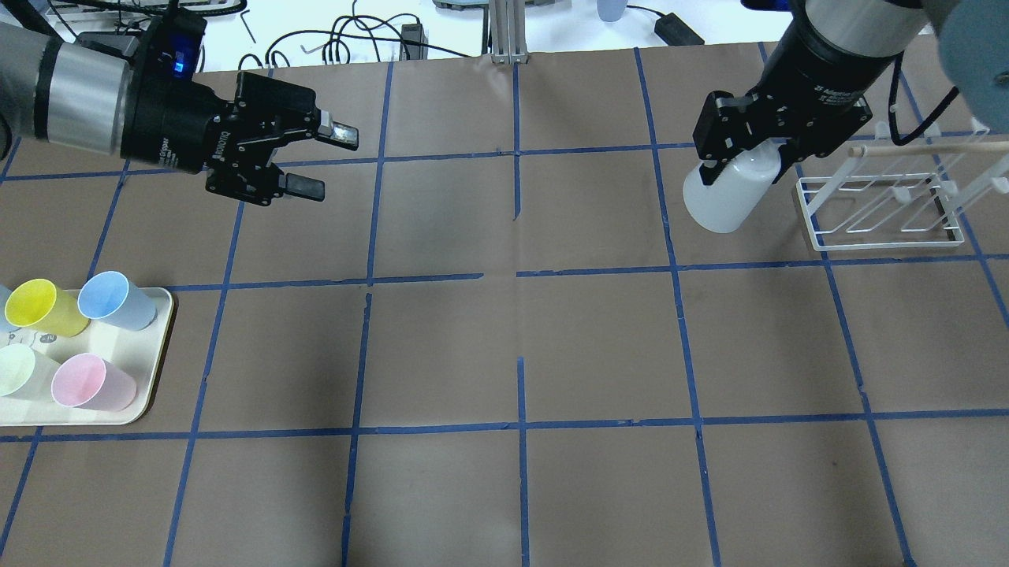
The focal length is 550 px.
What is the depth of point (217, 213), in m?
0.96
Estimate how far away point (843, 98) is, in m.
0.40
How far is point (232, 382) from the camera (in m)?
0.83
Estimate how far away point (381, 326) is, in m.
0.86
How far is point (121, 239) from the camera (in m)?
0.95
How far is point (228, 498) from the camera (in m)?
0.77
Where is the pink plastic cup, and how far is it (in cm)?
(83, 380), 81.1 cm
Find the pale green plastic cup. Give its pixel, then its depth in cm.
(27, 372), 78.1 cm
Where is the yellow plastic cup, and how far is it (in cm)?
(37, 302), 85.3 cm
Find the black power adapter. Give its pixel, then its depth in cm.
(415, 32), 121.8 cm
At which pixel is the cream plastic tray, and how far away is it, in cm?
(140, 350), 86.3 cm
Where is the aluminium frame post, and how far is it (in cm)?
(508, 17), 96.8 cm
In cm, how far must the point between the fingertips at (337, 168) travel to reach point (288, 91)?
9.7
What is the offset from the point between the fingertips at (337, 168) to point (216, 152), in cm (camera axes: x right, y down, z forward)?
-8.7, -0.2, -5.7
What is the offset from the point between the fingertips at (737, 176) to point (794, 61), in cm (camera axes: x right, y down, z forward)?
-2.3, -5.3, -15.3
